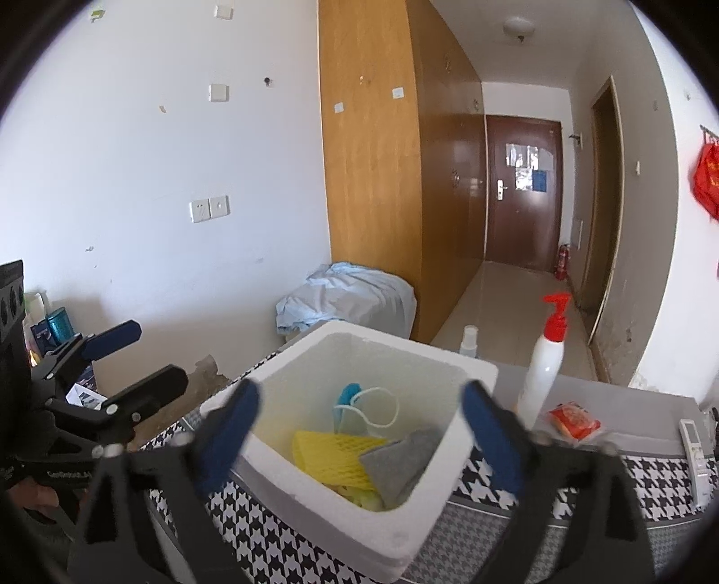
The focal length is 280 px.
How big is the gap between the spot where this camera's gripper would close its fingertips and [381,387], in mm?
147

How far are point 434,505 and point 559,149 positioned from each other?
386.5 cm

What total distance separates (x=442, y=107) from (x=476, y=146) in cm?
126.4

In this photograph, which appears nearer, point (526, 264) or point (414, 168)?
point (414, 168)

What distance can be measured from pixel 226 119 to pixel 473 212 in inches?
90.31

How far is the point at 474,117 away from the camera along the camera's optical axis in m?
2.140

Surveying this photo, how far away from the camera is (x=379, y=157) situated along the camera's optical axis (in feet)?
4.122

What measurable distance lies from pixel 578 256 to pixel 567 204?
0.821m

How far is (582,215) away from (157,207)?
3.449 m

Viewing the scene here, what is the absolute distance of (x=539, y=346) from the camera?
0.262 metres

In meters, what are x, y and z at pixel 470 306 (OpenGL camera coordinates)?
(0.969, -0.007, -2.290)

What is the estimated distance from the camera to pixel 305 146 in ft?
4.212

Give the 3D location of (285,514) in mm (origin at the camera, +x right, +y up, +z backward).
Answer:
(-61, -169, -170)

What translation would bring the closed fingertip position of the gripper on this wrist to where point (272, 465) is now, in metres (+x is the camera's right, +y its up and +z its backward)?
(-0.052, -0.056, -0.006)

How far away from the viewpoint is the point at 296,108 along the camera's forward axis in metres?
1.149

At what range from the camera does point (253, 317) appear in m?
1.273

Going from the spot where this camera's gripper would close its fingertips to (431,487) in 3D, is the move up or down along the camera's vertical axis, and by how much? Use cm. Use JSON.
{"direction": "down", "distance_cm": 6.0}

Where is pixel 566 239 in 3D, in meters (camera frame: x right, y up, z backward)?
(2.658, 0.851, -2.731)

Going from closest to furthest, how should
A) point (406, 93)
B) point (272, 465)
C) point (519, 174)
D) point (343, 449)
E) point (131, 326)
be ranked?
1. point (272, 465)
2. point (131, 326)
3. point (343, 449)
4. point (406, 93)
5. point (519, 174)

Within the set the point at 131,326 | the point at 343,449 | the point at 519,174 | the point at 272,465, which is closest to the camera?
the point at 272,465

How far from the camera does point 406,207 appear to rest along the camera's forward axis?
1303mm

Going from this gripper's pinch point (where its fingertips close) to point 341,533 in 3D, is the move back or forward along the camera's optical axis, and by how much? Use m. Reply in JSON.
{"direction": "back", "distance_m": 0.027}

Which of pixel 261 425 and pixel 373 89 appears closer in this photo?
pixel 261 425

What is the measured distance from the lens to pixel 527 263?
3.171m

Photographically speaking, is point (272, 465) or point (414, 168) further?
point (414, 168)

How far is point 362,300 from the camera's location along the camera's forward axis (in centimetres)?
128.6

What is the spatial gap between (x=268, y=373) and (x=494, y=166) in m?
3.735
